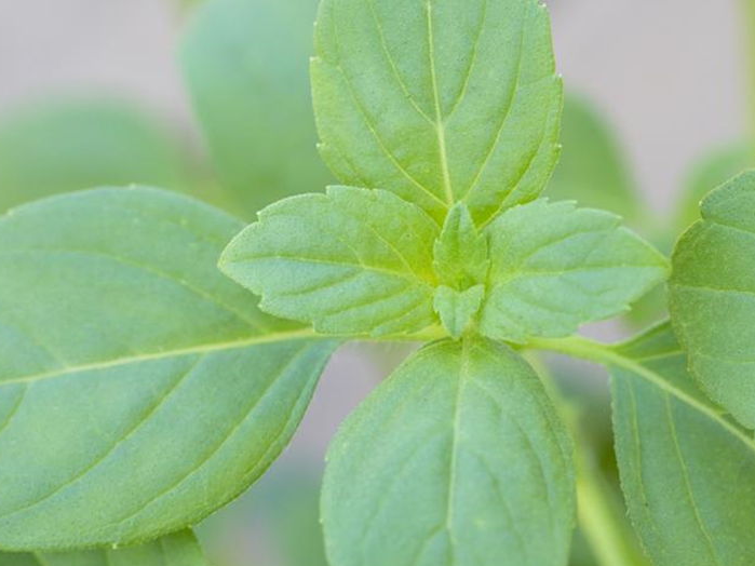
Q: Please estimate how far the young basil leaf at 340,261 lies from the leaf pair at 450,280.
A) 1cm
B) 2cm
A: A
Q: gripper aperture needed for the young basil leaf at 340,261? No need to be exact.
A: 1cm
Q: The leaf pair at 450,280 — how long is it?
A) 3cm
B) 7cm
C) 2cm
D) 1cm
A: A
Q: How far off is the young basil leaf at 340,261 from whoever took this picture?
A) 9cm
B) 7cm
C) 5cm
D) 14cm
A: D
